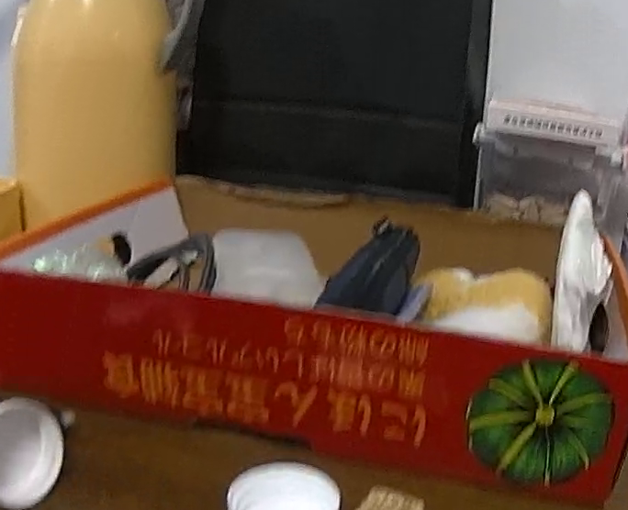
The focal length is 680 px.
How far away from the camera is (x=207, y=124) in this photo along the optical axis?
24.86 inches

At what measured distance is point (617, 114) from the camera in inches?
23.58

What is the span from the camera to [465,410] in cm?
26.4

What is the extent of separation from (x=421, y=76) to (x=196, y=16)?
18.5 cm

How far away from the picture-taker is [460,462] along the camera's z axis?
0.893 feet

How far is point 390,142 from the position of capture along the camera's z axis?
56.9 centimetres

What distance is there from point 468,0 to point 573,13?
0.491 feet

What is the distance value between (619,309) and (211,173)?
1.370 feet

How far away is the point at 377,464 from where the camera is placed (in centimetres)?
28.6

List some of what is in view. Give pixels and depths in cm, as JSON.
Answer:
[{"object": "ribbed white plastic cap", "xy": [285, 500], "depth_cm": 23.7}, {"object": "red cardboard box", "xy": [317, 388], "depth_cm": 28.2}]

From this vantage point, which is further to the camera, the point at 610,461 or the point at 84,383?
the point at 84,383

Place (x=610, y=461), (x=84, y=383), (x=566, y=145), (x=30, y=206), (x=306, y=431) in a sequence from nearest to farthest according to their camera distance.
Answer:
1. (x=610, y=461)
2. (x=306, y=431)
3. (x=84, y=383)
4. (x=566, y=145)
5. (x=30, y=206)

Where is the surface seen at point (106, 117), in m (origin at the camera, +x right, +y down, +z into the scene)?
(-0.160, -0.112, 0.510)

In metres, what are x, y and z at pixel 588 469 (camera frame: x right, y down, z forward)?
(0.113, 0.085, 0.254)

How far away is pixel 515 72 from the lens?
0.63 metres

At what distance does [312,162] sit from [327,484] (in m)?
0.39

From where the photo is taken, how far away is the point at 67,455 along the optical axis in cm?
28.5
